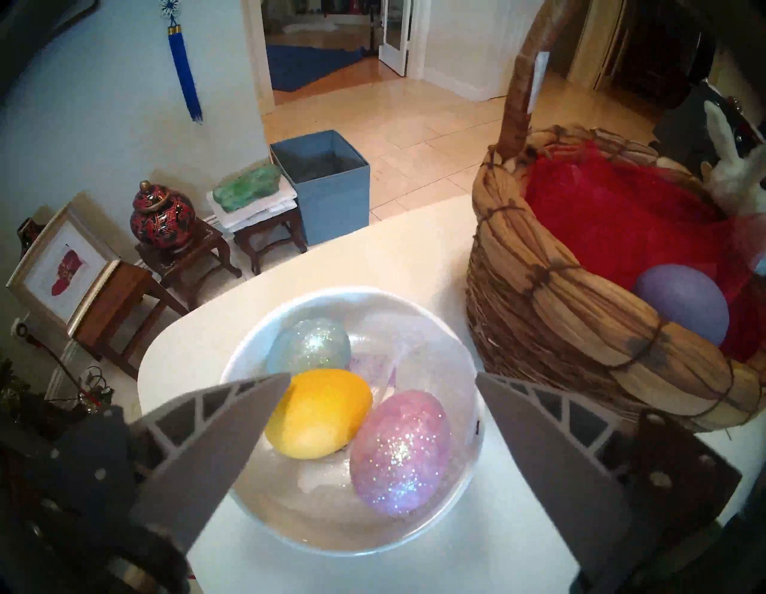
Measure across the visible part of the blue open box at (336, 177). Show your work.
Real span ≈ 31.8 cm
Edges: (297, 194), (369, 164)
Span in the image = √((369 − 297)² + (194 − 164)²) = 78 px
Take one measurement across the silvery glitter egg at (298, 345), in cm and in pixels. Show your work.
Real span ≈ 4.6 cm
Edges: (270, 348), (349, 340)
Span in the image = √((349 − 270)² + (348 − 340)²) = 79 px
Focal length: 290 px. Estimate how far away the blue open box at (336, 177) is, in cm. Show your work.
Depth = focal length × real span ÷ span in the image = 290 × 31.8 ÷ 78 = 118.2 cm
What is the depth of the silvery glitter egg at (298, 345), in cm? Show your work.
Depth = focal length × real span ÷ span in the image = 290 × 4.6 ÷ 79 = 16.9 cm
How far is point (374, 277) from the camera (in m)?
0.255
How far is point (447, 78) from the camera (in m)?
2.614
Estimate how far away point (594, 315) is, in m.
0.096
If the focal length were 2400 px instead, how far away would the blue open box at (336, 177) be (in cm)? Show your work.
Depth = focal length × real span ÷ span in the image = 2400 × 31.8 ÷ 78 = 978.5 cm
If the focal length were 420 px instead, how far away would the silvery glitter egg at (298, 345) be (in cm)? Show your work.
Depth = focal length × real span ÷ span in the image = 420 × 4.6 ÷ 79 = 24.5 cm
